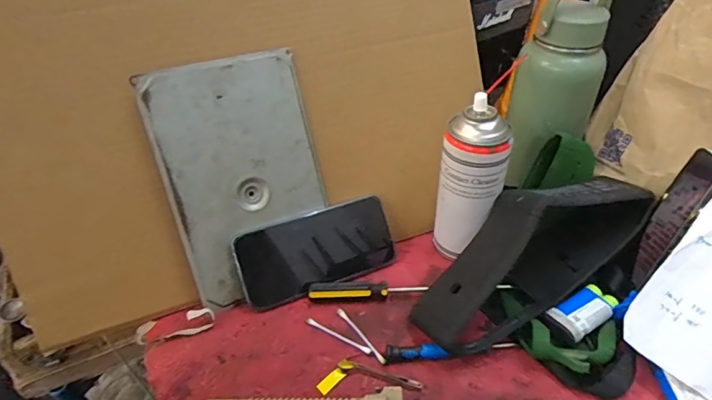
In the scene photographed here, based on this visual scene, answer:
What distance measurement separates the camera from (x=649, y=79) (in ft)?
1.55

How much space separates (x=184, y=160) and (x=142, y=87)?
0.07 m

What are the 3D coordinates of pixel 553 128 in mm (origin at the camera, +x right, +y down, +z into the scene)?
(222, -81, 530)

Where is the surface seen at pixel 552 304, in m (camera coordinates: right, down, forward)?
(0.189, 0.100, 0.454)

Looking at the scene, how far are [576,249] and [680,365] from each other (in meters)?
0.14

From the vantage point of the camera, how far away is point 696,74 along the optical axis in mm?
435

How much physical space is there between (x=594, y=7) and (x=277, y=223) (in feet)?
1.26

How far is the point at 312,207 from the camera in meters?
0.51

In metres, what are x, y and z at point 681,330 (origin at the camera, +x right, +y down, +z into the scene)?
(0.273, 0.109, 0.395)

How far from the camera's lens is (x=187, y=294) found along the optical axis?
48.5cm

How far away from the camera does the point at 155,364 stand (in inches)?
16.48

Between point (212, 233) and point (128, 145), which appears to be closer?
point (128, 145)

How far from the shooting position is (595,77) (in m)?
0.50

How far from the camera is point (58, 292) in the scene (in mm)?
440

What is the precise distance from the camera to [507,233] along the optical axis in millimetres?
438

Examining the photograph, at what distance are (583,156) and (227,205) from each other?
38.2 cm

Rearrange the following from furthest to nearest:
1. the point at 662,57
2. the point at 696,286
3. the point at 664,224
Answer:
the point at 664,224 → the point at 662,57 → the point at 696,286

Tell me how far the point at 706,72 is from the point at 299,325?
0.45 metres

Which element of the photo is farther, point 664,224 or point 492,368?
point 664,224

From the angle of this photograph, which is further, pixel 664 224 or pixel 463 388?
pixel 664 224

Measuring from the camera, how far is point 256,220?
484mm

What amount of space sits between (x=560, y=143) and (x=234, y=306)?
380 millimetres

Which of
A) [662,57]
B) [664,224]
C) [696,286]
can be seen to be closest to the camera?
[696,286]
